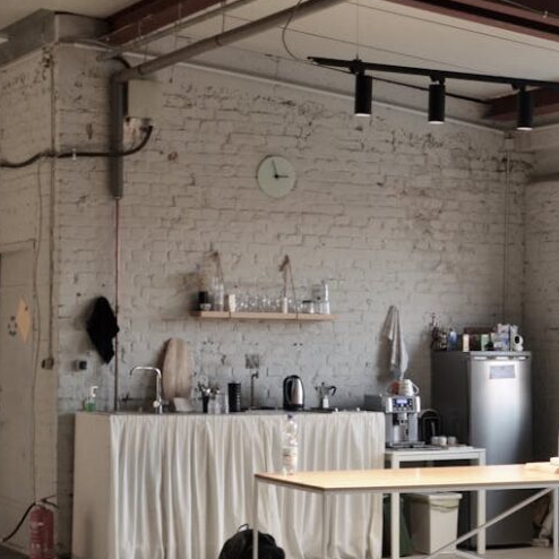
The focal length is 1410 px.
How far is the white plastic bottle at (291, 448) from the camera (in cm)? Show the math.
Endpoints: (290, 414), (290, 474)
Real size ≈ 34.3 cm
Size in the image = 474 - 414 = 60 px
Distance from the camera = focal length * real size / size in the image = 1410 * 34.3 / 60 = 806.0 cm
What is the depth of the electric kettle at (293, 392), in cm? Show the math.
Endpoints: (293, 374), (293, 411)
Real size ≈ 26.5 cm
Size in the image = 411 - 374 = 37 px
Distance from the camera = focal length * real size / size in the image = 1410 * 26.5 / 37 = 1009.9 cm
